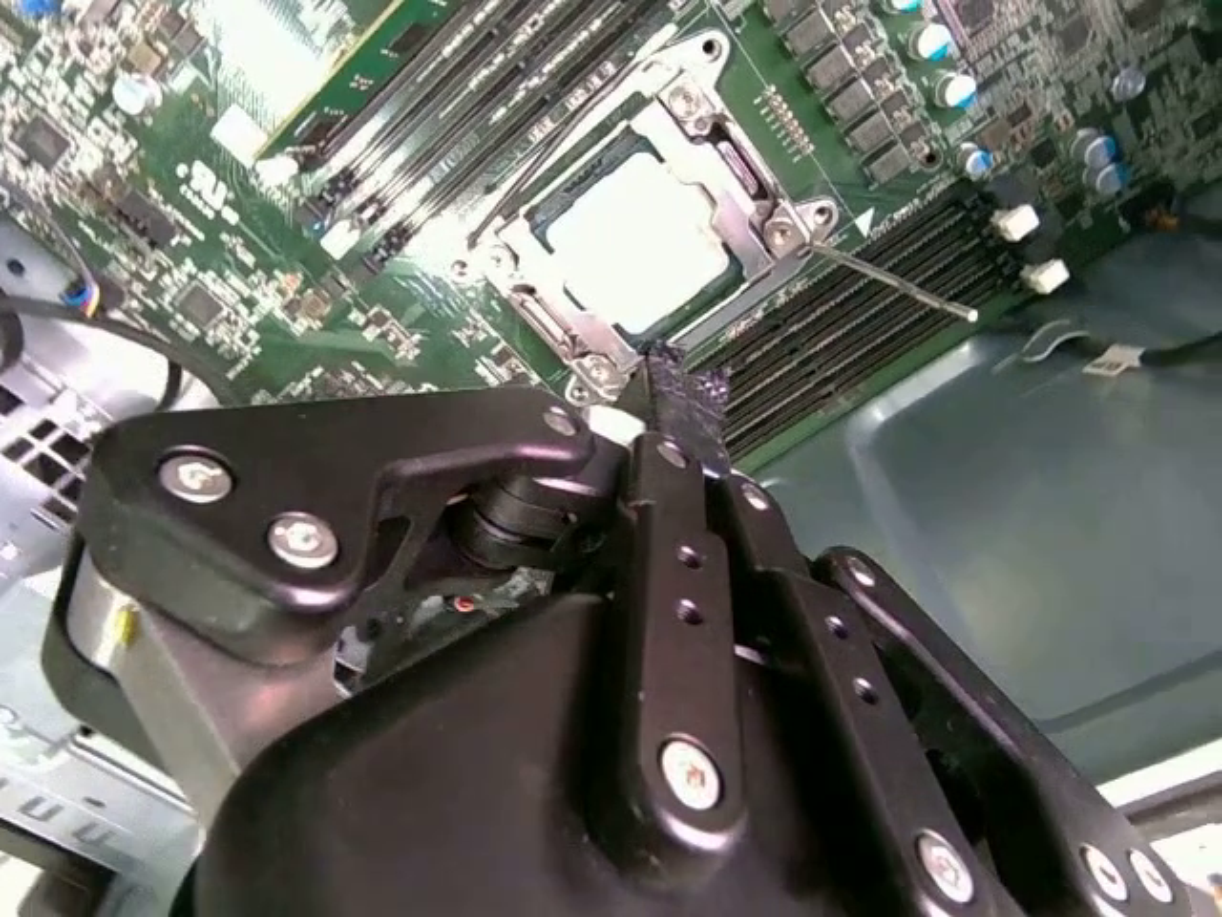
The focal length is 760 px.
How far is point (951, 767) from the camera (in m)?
0.095
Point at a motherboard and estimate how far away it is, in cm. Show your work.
Location: (350, 199)
Edges: (67, 233), (1127, 233)
Span in pixels = 1127 - 67 = 1060 px
Real span ~ 31.9 cm
Distance = focal length * real span / span in pixels = 760 * 31.9 / 1060 = 22.9 cm
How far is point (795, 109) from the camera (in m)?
0.205
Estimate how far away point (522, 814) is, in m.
0.061
